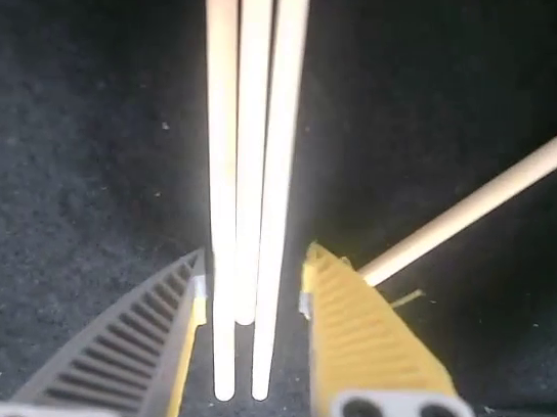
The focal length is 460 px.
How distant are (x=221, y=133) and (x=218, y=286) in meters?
0.045

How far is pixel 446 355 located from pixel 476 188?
0.059m

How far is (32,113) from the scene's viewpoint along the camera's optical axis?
0.104 m

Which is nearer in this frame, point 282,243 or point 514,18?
point 514,18

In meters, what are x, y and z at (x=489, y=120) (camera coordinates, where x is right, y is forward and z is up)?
(0.050, 0.113, 0.021)

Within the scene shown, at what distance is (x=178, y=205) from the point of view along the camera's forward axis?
0.390ft

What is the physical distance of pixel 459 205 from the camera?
0.123 m

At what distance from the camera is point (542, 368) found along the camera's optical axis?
0.156 meters

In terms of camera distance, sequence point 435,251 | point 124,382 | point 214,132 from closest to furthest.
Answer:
point 124,382 → point 214,132 → point 435,251

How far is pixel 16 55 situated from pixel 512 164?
11.8 cm

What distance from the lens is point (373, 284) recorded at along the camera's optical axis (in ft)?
0.431

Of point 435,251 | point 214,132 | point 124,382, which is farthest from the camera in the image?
point 435,251

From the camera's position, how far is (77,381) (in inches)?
3.24

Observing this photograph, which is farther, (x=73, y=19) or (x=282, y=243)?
(x=282, y=243)

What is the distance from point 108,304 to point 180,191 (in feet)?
0.140

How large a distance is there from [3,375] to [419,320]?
0.129 meters

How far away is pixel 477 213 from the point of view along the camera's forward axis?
12.2 centimetres

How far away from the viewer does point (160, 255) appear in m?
0.126

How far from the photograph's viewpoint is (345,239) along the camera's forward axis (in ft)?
0.418

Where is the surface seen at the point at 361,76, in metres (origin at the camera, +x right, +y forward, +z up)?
(0.019, 0.105, 0.030)

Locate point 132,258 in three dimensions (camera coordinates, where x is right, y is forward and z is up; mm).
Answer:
(-40, 125, -14)

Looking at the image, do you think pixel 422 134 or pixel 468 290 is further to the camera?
pixel 468 290
